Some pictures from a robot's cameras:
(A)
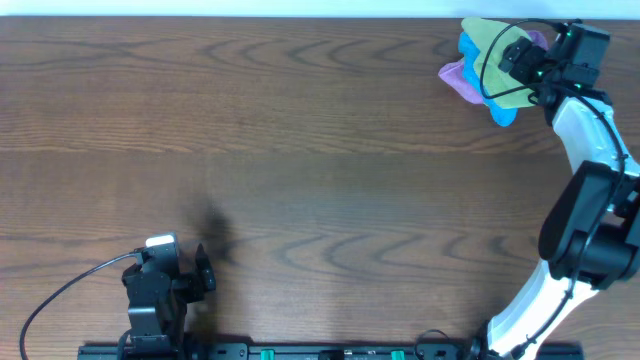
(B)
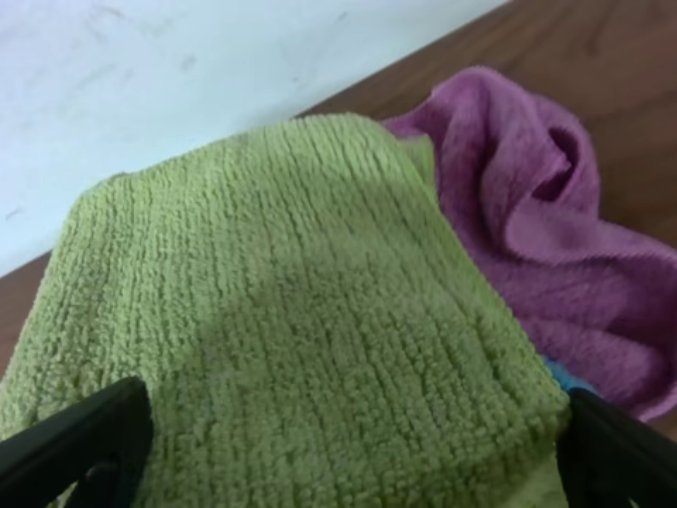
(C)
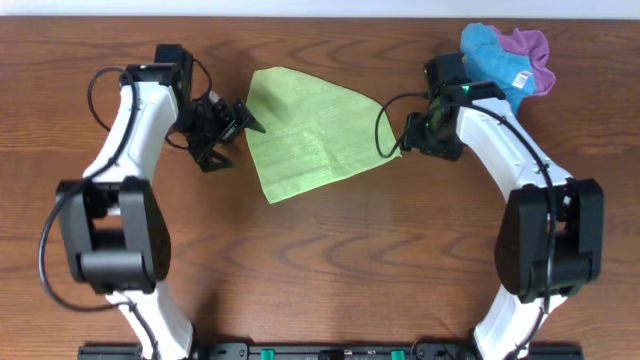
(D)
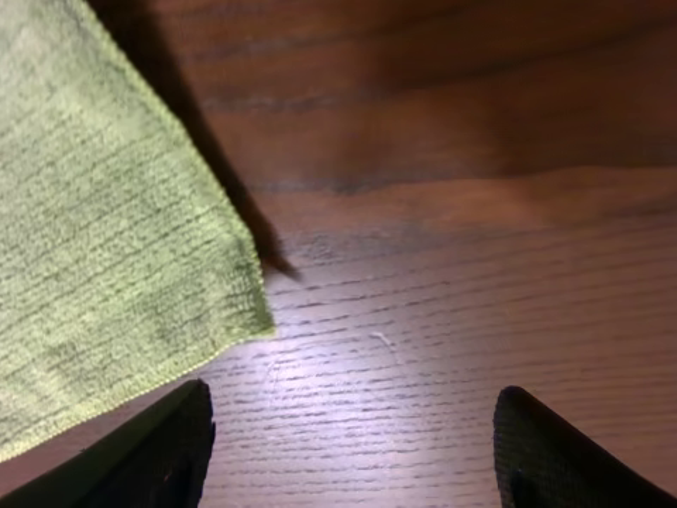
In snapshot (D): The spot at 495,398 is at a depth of 15.5 centimetres.
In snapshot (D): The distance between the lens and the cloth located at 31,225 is 15.0 centimetres.
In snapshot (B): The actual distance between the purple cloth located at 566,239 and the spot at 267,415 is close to 12.9 centimetres.
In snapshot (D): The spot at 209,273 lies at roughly 14.3 centimetres from the camera.
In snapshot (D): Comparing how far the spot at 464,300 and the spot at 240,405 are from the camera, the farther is the spot at 240,405.
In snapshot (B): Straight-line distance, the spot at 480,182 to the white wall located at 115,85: 22.6 centimetres.
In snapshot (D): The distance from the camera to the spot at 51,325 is 16.2 centimetres.
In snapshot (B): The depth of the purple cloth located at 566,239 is 16.8 centimetres.
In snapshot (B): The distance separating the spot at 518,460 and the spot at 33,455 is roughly 7.9 centimetres.
